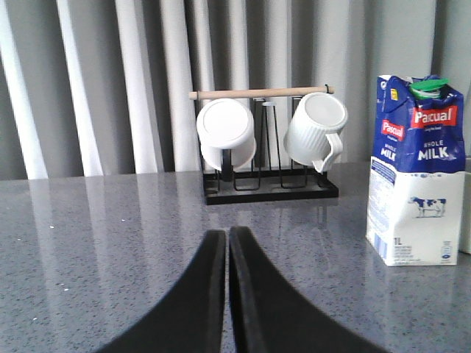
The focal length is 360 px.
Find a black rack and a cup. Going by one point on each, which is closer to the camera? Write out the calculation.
Black rack: at (266, 182), depth ≈ 68.6 cm
Cup: at (224, 120), depth ≈ 53.9 cm
Depths: 53.9 < 68.6
Closer: cup
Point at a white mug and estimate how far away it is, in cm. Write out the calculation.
Pixel: (313, 143)
Edge pixels: (303, 164), (334, 97)
Span in the image = √((334 − 303)² + (164 − 97)²) = 74 px
Physical span ≈ 11.8 cm
Distance = focal length × physical span / span in the image = 360 × 11.8 / 74 = 57.4 cm
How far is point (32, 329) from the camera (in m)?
0.330
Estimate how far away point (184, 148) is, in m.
0.775
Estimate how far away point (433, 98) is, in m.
0.361
